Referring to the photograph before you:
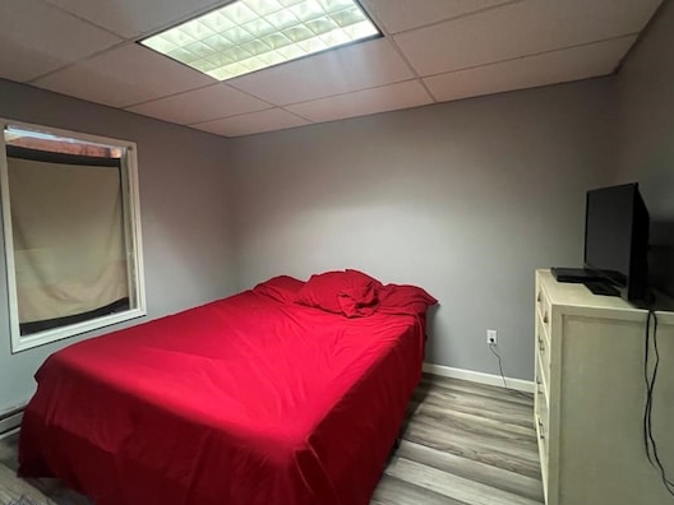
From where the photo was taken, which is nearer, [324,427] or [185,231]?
[324,427]

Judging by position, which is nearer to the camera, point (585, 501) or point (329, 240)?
point (585, 501)

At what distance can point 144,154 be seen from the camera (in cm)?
291

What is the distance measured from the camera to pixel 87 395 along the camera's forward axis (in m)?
1.67

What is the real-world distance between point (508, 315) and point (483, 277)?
341 mm

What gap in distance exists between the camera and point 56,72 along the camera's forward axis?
2.00 m

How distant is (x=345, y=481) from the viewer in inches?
53.1

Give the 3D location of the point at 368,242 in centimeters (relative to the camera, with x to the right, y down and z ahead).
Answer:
(30, -10, 302)

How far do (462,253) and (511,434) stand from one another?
4.14 ft

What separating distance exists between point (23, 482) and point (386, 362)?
198 cm

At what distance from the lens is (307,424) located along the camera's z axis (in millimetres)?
1270

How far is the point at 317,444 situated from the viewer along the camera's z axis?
1237 mm

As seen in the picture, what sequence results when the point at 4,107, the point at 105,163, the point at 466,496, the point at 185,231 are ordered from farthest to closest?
the point at 185,231, the point at 105,163, the point at 4,107, the point at 466,496

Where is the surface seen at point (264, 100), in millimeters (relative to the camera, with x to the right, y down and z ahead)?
(-554, -1194, 2499)

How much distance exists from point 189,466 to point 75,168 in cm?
240

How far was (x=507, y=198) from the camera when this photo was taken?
7.87 feet

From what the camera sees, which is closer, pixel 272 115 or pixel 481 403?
pixel 481 403

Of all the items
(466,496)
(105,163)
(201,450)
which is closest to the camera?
(201,450)

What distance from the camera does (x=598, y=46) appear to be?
1655 millimetres

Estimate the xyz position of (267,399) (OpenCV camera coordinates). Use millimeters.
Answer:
(-290, 622, 1441)

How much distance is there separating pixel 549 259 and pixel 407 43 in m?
1.77

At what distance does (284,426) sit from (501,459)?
4.46ft

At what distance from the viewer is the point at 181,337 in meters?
2.18
